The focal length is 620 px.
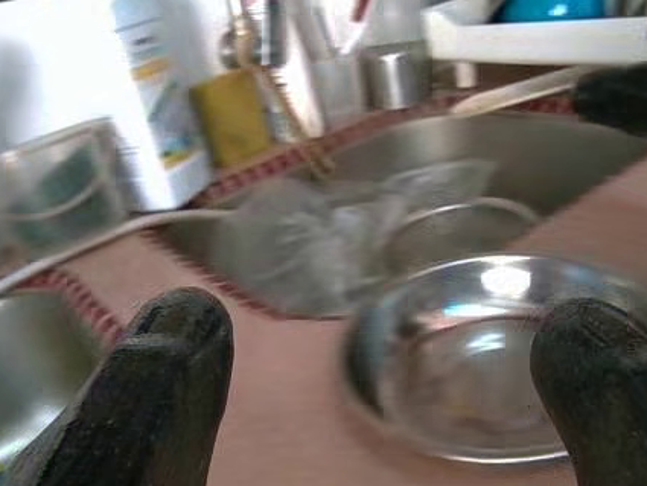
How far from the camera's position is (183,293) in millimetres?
101

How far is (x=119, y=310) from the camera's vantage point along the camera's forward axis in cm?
41.9

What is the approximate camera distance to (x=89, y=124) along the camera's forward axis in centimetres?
52.6

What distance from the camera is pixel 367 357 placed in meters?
0.273

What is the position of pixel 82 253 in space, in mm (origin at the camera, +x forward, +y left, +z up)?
(524, 203, -9)

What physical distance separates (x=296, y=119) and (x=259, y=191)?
0.376 ft

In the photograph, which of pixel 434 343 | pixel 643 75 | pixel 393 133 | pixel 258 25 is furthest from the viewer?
pixel 393 133

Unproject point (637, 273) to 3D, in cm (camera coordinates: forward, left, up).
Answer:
(31.7, -16.5, -1.6)

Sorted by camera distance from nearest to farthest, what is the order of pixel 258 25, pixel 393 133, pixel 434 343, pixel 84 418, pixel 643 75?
pixel 84 418, pixel 643 75, pixel 434 343, pixel 258 25, pixel 393 133

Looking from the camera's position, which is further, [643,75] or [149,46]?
[149,46]

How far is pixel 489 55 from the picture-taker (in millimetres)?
674

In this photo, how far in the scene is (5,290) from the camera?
0.504 metres

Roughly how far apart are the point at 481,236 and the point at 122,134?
0.373 meters

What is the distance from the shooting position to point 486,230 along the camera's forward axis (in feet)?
2.146

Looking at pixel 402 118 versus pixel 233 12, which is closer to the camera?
pixel 233 12

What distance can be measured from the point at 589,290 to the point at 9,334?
0.446 metres

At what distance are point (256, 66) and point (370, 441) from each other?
0.490 meters

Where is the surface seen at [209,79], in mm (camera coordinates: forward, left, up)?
(650, 118, 168)

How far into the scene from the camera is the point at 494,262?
303 mm

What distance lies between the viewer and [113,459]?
2.34 inches

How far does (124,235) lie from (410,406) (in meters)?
0.356

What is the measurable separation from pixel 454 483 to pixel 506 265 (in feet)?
0.393

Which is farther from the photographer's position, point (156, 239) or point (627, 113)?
point (156, 239)
